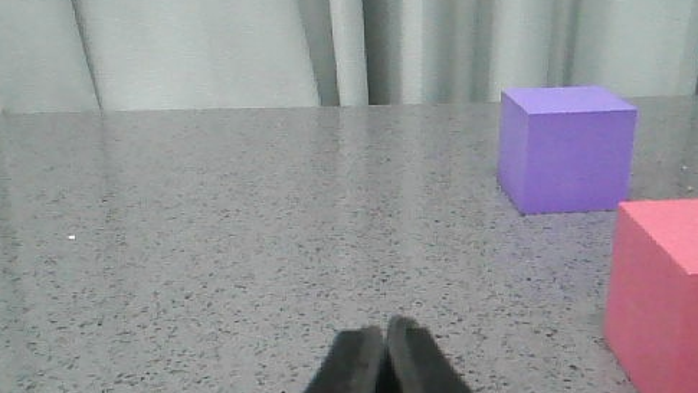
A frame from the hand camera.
* **the purple cube width, estimated:** 3 inches
